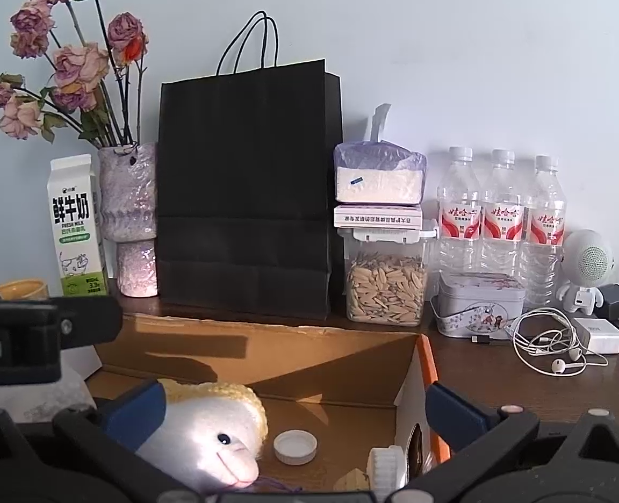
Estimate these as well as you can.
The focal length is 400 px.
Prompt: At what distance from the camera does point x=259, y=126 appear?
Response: about 49.0 cm

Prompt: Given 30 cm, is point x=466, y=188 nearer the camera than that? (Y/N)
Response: N

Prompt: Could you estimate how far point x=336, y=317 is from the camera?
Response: about 51.0 cm

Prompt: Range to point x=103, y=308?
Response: about 13.9 cm

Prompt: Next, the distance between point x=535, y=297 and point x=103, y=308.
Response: about 53.6 cm

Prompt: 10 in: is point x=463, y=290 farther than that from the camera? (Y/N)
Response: Y

